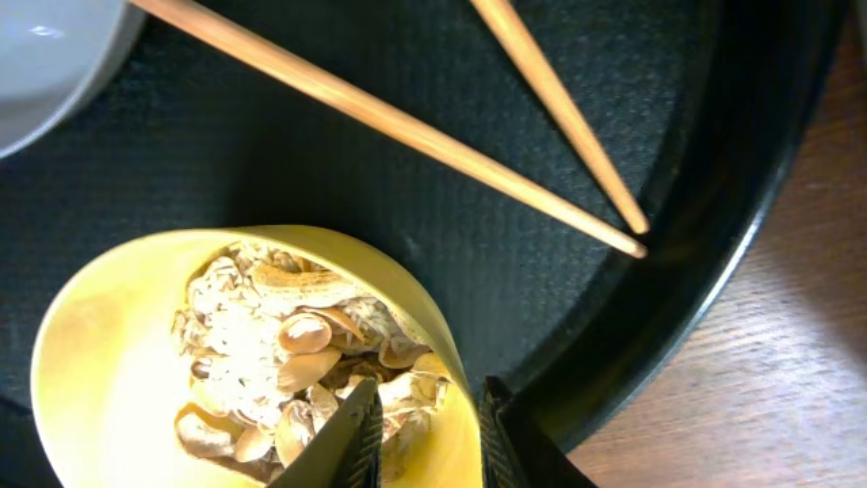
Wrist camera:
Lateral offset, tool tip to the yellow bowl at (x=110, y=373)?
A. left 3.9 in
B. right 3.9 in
A
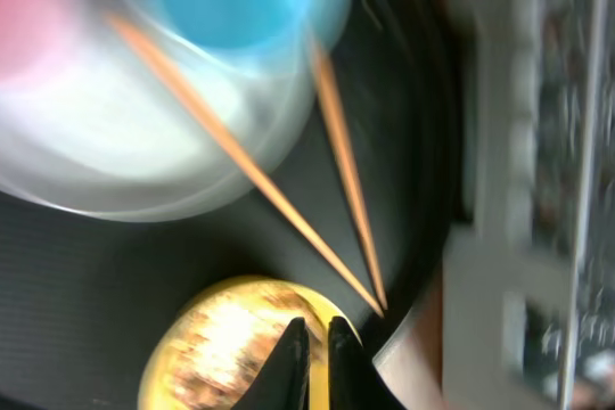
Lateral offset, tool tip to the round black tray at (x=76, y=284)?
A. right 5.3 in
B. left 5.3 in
B
